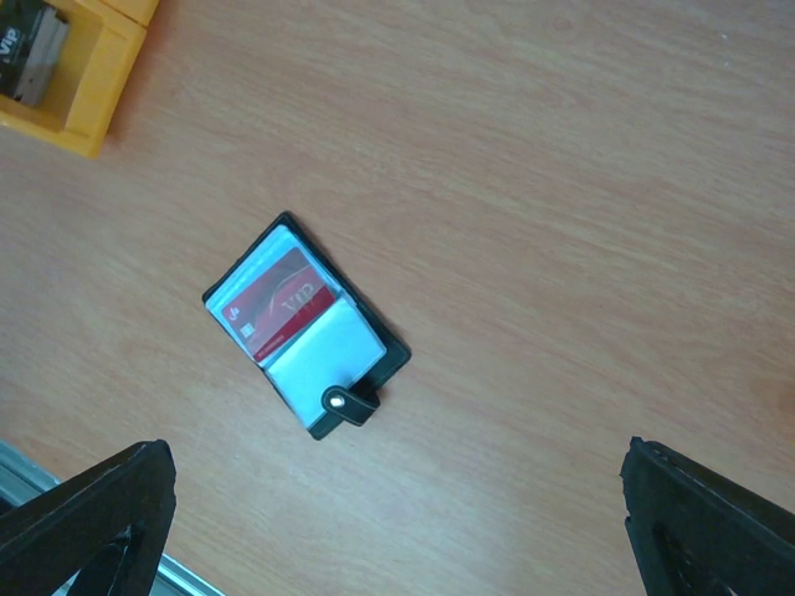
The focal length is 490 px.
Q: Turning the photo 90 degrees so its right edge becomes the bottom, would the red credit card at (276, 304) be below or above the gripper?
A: Above.
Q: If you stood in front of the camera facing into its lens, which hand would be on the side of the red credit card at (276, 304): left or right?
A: Right.
